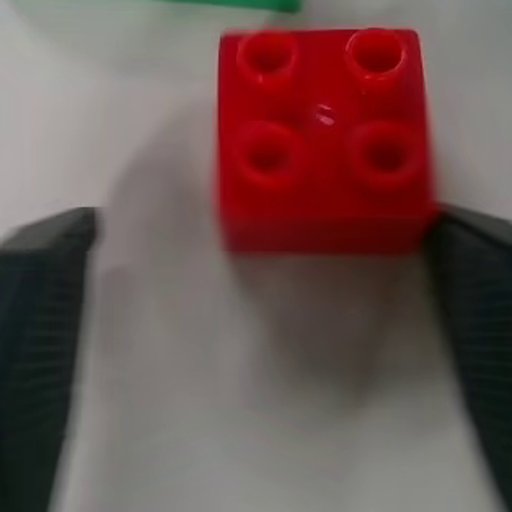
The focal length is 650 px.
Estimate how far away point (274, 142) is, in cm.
9.1
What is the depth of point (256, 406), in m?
0.094
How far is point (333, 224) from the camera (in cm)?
9.0
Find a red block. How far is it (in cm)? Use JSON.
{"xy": [323, 139], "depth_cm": 9.1}
